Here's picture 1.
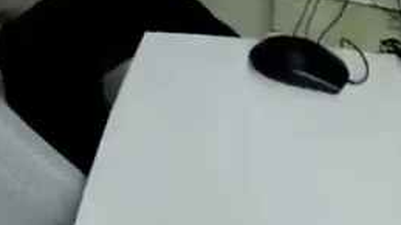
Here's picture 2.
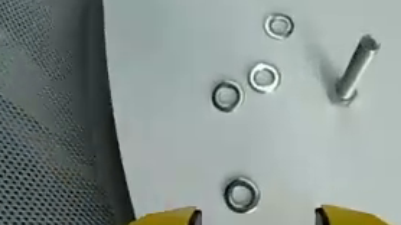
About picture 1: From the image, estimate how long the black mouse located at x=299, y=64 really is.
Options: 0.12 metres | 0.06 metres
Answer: 0.12 metres
